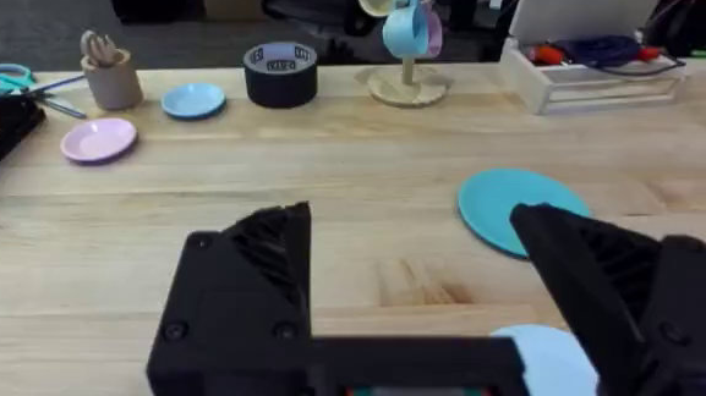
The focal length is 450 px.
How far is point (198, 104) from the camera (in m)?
0.569
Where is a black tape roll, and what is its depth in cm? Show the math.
Location: (279, 75)
Opposite edges: (245, 75), (317, 75)
Span in pixels = 317 - 245 = 72 px
True span ≈ 9.0 cm
Distance from the camera = focal length × true span / span in pixels = 450 × 9.0 / 72 = 56.2 cm
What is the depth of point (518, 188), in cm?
43.4
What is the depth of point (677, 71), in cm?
54.0
